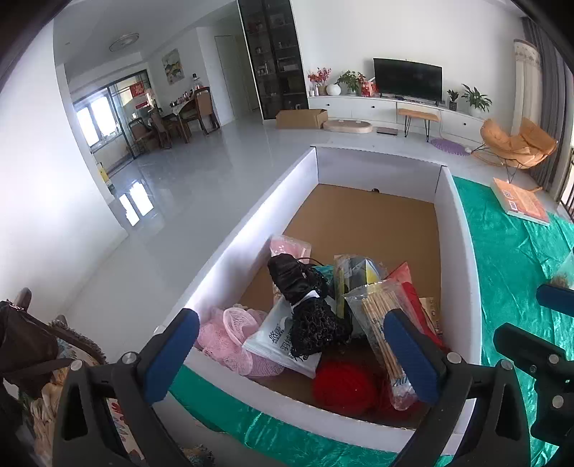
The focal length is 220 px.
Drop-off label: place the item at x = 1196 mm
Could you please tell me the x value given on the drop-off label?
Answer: 1196 mm
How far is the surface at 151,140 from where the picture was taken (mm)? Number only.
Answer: 3254
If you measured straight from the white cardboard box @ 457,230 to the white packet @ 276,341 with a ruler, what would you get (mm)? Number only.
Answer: 293
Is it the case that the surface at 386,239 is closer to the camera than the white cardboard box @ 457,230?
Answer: No
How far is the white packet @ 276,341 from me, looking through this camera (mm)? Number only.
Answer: 236
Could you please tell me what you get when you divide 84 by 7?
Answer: 12
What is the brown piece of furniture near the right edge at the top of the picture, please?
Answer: A chair
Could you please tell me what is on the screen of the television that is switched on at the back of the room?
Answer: The television screen at the back is dark, with no picture showing.
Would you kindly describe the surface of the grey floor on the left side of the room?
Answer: Smooth and shiny
